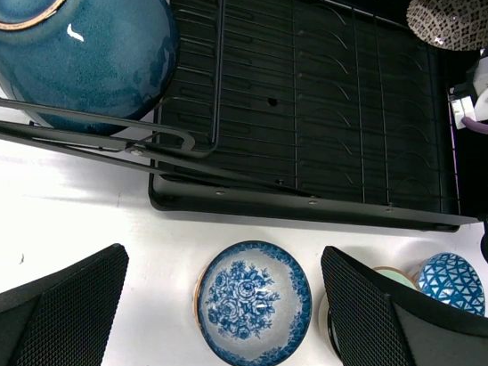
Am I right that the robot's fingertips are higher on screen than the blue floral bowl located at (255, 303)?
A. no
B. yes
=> B. yes
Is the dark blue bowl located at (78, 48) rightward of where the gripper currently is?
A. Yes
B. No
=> B. No
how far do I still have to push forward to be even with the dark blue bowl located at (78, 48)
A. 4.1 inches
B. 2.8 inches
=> A. 4.1 inches
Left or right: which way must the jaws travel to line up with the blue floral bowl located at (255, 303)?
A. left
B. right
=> B. right
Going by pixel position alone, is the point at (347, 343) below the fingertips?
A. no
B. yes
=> B. yes
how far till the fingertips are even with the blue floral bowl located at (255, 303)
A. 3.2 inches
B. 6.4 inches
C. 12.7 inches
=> A. 3.2 inches
